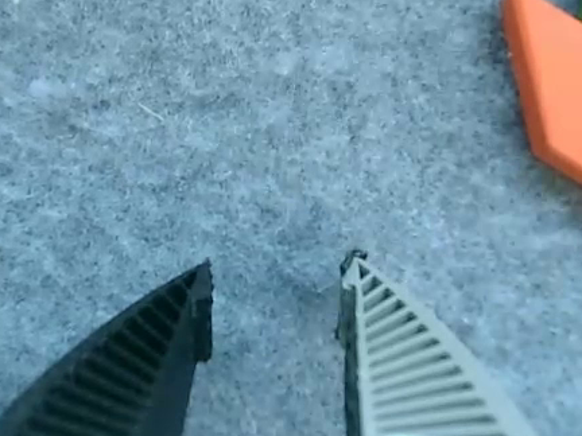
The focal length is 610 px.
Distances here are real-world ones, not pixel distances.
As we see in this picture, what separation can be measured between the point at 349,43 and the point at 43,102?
0.224 feet

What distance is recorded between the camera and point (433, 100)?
131mm

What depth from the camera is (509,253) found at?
131mm

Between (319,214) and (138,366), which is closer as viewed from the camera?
(138,366)

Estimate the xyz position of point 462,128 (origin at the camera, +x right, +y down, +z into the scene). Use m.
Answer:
(0.036, -0.019, 0.131)

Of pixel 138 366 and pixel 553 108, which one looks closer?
pixel 138 366

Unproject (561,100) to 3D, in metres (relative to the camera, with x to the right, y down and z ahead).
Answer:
(0.052, -0.023, 0.122)

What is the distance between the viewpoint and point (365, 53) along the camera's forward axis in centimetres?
13.1

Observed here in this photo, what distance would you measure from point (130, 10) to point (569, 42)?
0.296ft

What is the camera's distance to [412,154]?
13.1 centimetres

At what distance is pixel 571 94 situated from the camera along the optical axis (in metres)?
0.12

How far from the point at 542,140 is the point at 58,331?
0.11m

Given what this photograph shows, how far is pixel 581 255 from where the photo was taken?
131 mm

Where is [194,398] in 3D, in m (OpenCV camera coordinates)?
(-0.021, 0.039, 0.131)

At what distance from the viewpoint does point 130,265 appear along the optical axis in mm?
131

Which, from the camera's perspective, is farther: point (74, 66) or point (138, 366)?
point (74, 66)

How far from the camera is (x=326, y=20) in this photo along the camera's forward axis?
0.13 meters

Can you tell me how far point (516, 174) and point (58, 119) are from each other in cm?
9.9

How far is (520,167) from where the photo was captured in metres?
0.13

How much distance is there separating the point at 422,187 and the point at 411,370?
4.6 centimetres
